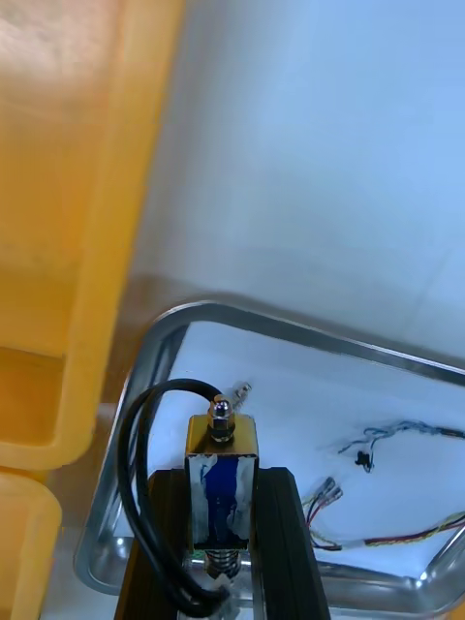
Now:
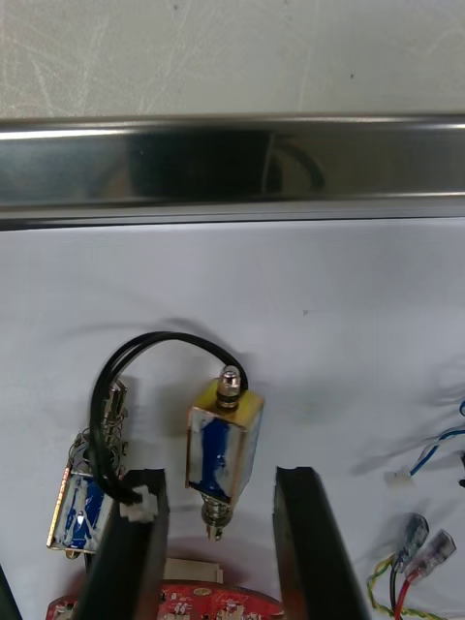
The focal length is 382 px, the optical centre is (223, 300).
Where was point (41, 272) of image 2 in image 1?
[244, 339]
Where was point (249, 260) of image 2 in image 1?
[314, 355]
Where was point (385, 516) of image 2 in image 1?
[318, 474]
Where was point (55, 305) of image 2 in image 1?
[242, 351]
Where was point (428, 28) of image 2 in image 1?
[392, 305]
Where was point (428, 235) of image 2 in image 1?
[373, 364]
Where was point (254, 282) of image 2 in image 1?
[312, 363]
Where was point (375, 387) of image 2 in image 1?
[337, 413]
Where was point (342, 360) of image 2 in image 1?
[329, 399]
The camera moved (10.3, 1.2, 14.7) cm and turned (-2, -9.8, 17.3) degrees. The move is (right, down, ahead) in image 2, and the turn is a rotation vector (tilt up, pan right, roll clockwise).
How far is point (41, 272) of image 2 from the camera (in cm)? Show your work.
Same point in image 1: (244, 339)
Lens distortion: small
With the camera's turn undone = (244, 339) rotated by (2, 9.8, -17.3) degrees = (319, 308)
Disparity in x = 319 - 41 = 278 px
Pixels from centre = 319 - 223 = 96 px
Depth = (focal length * move right - pixels from centre * move ahead) / disparity = (382 * 10.3 - 96 * 14.7) / 278 = (3934.6 - 1411.2) / 278 = 2523.4 / 278 = 9.1 cm
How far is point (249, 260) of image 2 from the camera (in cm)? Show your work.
Same point in image 1: (314, 355)
Lens distortion: small
With the camera's turn undone = (314, 355) rotated by (2, 9.8, -17.3) degrees = (397, 303)
Disparity in x = 397 - 249 = 148 px
Pixels from centre = 397 - 223 = 174 px
Depth = (focal length * move right - pixels from centre * move ahead) / disparity = (382 * 10.3 - 174 * 14.7) / 148 = (3934.6 - 2557.8) / 148 = 1376.8 / 148 = 9.3 cm
